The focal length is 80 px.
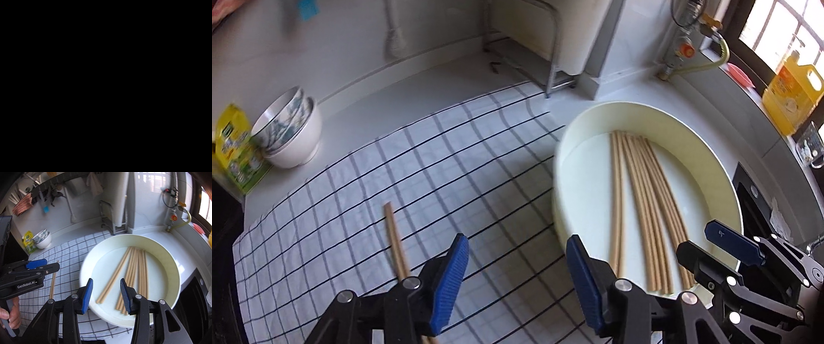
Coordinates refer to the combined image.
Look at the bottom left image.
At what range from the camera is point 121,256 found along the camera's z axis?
0.960 ft

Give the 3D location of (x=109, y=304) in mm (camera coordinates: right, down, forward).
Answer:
(9, 116, 199)

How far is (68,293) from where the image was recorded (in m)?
0.253

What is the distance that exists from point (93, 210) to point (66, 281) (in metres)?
0.471

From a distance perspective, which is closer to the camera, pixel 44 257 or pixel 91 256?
pixel 91 256

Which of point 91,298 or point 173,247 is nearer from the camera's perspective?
point 91,298

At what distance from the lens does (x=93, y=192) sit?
0.308 m

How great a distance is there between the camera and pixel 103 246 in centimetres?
28.3

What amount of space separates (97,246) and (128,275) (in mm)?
134

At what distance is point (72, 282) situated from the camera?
28.0cm

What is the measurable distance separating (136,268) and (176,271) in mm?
134

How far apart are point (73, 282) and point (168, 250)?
1.499ft

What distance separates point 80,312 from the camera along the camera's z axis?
61 mm

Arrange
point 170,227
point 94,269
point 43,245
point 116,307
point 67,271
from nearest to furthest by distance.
point 116,307
point 94,269
point 67,271
point 170,227
point 43,245

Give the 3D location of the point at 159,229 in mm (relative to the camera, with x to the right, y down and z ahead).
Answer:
(330, -207, 400)

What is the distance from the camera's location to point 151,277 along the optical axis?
9.05 inches

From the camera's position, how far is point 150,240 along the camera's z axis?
0.257 meters

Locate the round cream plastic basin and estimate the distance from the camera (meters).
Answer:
(175, 264), 0.185 meters
